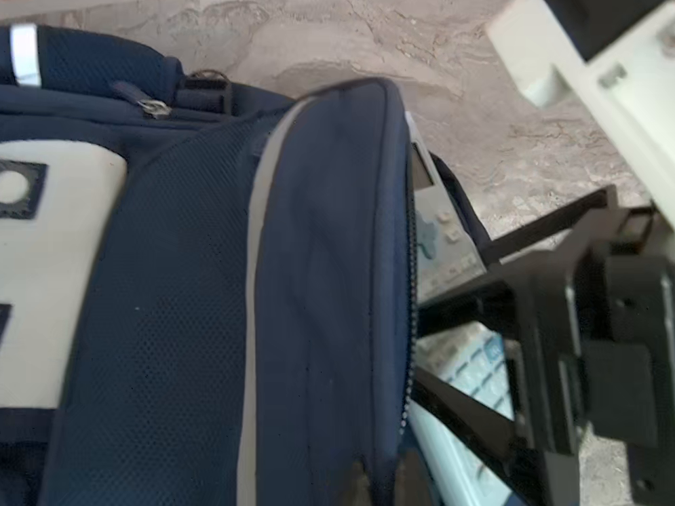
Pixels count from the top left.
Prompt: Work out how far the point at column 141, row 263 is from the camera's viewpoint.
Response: Roughly 22.4 centimetres

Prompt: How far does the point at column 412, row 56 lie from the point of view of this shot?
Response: Roughly 41.5 centimetres

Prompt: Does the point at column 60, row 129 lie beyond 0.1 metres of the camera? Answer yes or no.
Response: Yes

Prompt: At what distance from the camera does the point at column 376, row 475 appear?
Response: Roughly 8.8 centimetres

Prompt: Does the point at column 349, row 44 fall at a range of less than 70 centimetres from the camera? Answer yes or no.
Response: Yes

